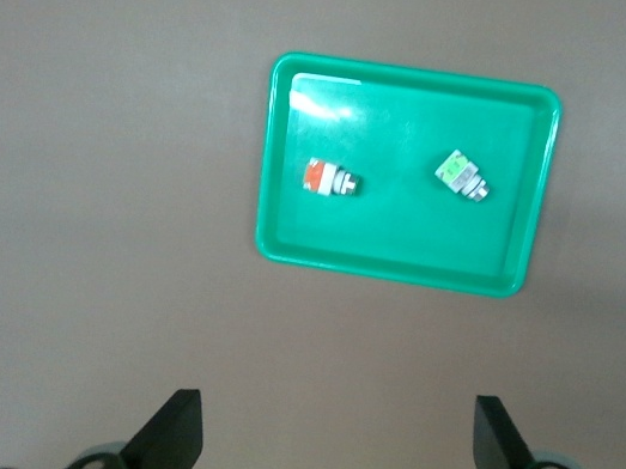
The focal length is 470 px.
the green tray @ (400,255) in-plane fingertip correction: 0.052 m right, 0.013 m up
the green tray @ (400,255) forward distance from tips along the gripper's axis: 0.437 m
